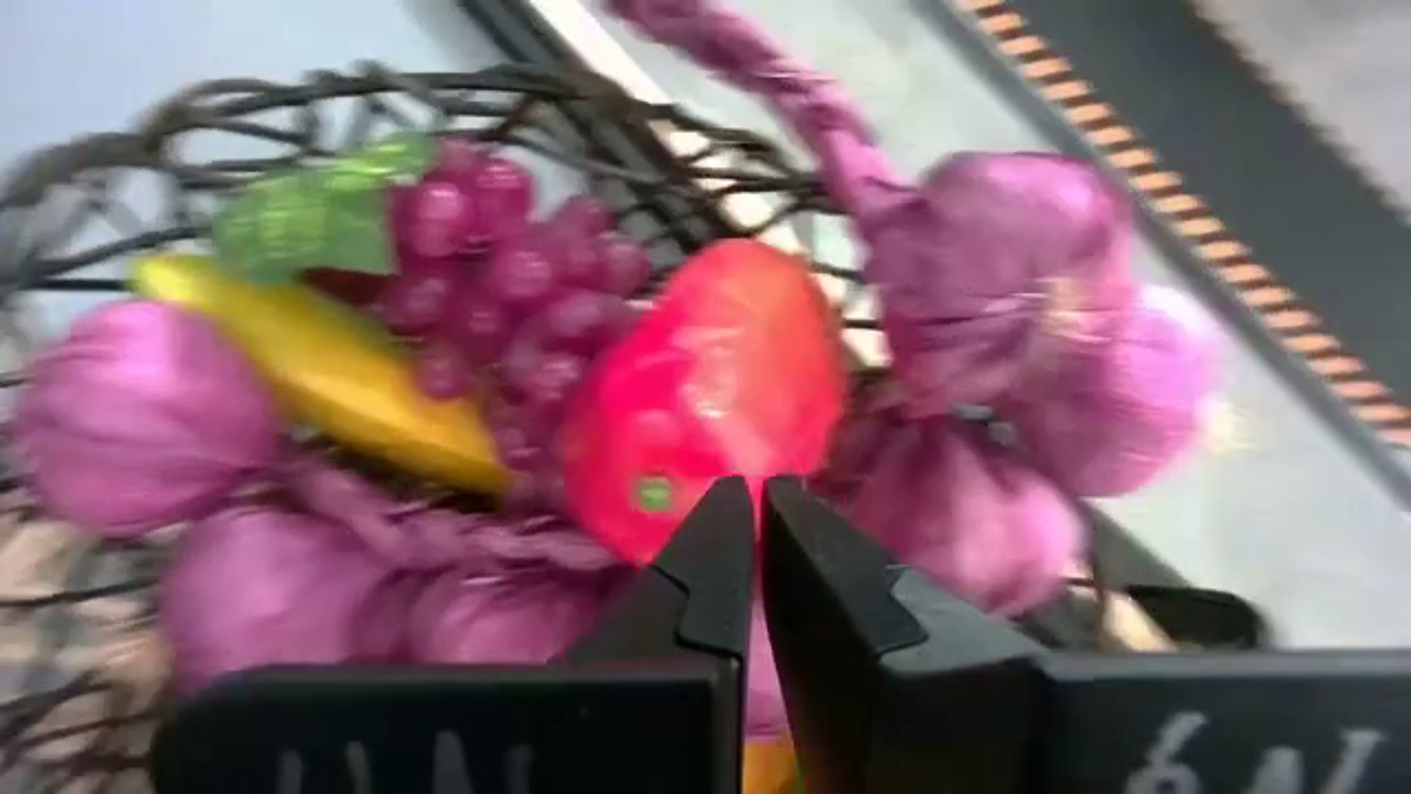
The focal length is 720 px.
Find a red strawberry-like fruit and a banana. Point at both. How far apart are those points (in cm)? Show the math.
Red strawberry-like fruit: at (706, 398), depth ≈ 13.5 cm
Banana: at (331, 362), depth ≈ 16.7 cm
Offset in the image plane ≈ 8.8 cm
Depth offset = 16.7 - 13.5 = 3.2 cm
Distance = √(offset in the image plane² + depth offset²) = √(8.8² + 3.2²) = 9.4 cm
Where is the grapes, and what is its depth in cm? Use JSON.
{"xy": [503, 259], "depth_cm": 17.1}
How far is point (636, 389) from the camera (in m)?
0.137
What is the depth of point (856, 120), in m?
0.164
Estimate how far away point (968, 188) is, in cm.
11.9
